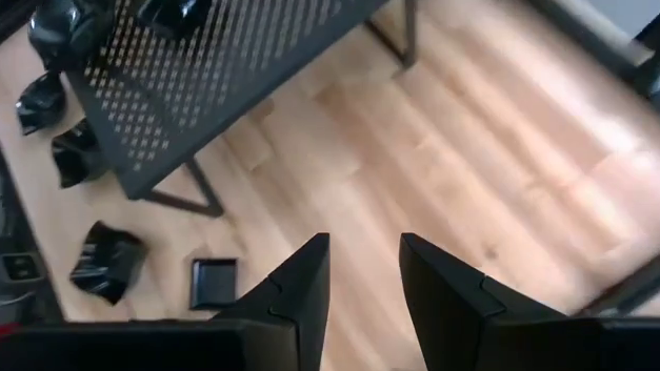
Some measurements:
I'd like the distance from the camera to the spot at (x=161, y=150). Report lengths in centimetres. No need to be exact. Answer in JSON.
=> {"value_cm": 30}
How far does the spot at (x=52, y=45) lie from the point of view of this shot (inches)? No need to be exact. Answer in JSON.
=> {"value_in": 13}
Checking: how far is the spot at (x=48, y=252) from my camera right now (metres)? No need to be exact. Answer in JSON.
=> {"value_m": 0.50}
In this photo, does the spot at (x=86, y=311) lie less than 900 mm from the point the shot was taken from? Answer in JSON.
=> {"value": true}
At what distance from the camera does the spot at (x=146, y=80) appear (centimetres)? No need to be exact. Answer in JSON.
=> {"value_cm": 32}
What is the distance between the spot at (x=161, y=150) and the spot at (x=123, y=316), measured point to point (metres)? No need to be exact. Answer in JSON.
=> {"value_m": 0.27}
